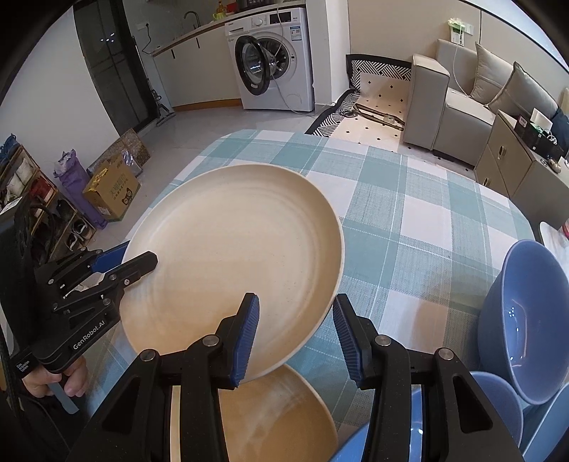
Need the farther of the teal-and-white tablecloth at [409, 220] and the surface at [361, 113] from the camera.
The surface at [361, 113]
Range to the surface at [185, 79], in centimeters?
Approx. 151.0 centimeters
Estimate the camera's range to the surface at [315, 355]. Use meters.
Approx. 0.188 meters
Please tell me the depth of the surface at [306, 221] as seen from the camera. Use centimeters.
Approx. 17.7 centimeters
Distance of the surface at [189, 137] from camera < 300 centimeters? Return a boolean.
True
